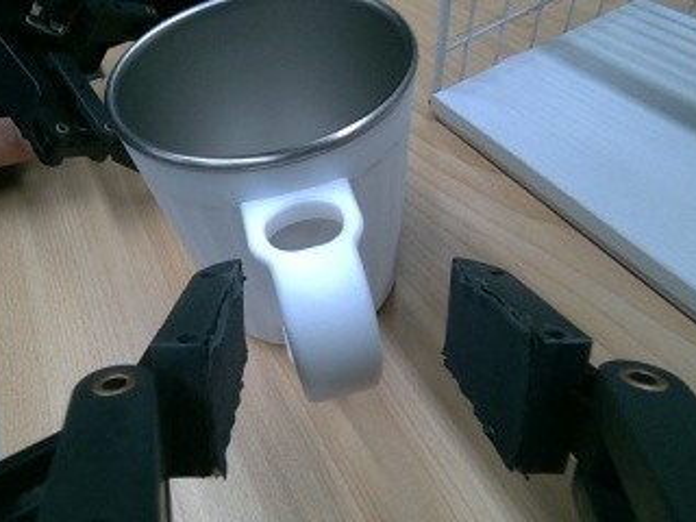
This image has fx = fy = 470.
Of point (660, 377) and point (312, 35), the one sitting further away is point (312, 35).
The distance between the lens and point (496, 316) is 8.5 cm.
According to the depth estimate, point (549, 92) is 24.8 cm from the camera.
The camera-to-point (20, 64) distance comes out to 18.7 cm.
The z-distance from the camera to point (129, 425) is 5.6 cm.
